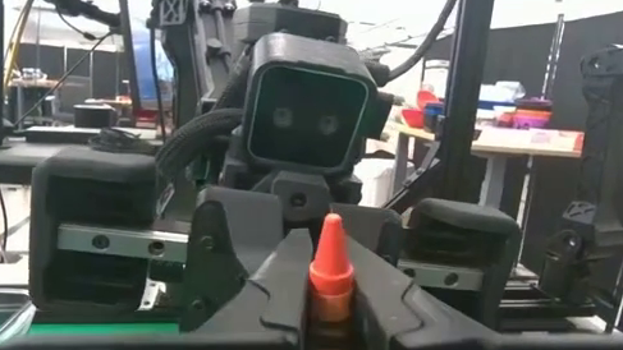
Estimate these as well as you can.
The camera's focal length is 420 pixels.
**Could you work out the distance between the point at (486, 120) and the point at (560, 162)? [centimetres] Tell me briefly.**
The distance of the point at (486, 120) from the point at (560, 162) is about 50.3 cm.

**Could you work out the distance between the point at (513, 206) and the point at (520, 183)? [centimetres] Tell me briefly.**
The distance of the point at (513, 206) from the point at (520, 183) is about 15.3 cm.

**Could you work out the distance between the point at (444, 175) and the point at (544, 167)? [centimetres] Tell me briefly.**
The distance of the point at (444, 175) from the point at (544, 167) is about 232.1 cm.

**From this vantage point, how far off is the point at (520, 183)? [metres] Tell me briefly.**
The point at (520, 183) appears at a camera distance of 2.642 m.

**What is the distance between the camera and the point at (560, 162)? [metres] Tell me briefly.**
The point at (560, 162) appears at a camera distance of 2.454 m.

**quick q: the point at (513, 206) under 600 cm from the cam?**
Yes

